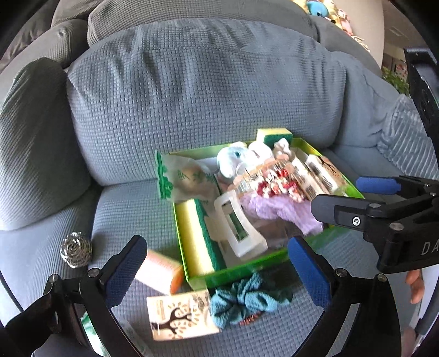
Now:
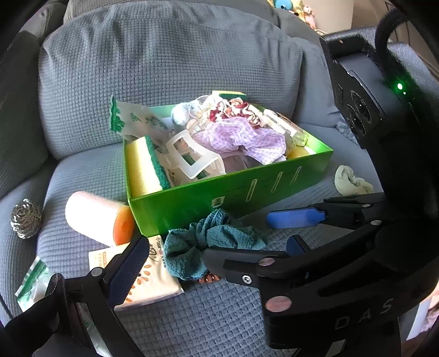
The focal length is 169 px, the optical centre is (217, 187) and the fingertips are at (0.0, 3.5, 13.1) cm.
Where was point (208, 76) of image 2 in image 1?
[253, 114]
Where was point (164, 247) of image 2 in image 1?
[212, 305]
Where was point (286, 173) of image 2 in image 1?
[321, 237]
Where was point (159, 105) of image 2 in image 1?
[204, 146]
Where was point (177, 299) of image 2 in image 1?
[215, 334]
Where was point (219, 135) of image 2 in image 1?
[265, 211]
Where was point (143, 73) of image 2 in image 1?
[185, 115]
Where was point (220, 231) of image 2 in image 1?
[255, 297]
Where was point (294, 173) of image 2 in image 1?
[328, 235]
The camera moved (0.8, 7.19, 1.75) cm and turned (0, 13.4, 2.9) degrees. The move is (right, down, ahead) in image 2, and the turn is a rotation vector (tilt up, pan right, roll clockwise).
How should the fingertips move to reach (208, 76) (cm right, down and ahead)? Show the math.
In image 1: (253, 114)
Lens distortion: too large to triangulate
Estimated depth: about 25.6 cm
Right of the camera: about -1.7 cm
Down from the camera: about -19.8 cm
From the fingertips = (right, down, depth) - fingertips = (-1.7, -19.8, 25.6) - (0.0, 3.5, 13.1) = (-1.7, -23.3, 12.5) cm
Would closing now pinch that exact spot? no
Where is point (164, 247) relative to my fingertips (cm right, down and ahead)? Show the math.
In image 1: (212, 305)
Lens distortion: too large to triangulate
Estimated depth: about 11.1 cm
Right of the camera: about -3.8 cm
Down from the camera: about 4.2 cm
From the fingertips = (right, down, depth) - fingertips = (-3.8, 4.2, 11.1) - (0.0, 3.5, 13.1) = (-3.8, 0.7, -2.0) cm
Would closing now pinch that exact spot? maybe
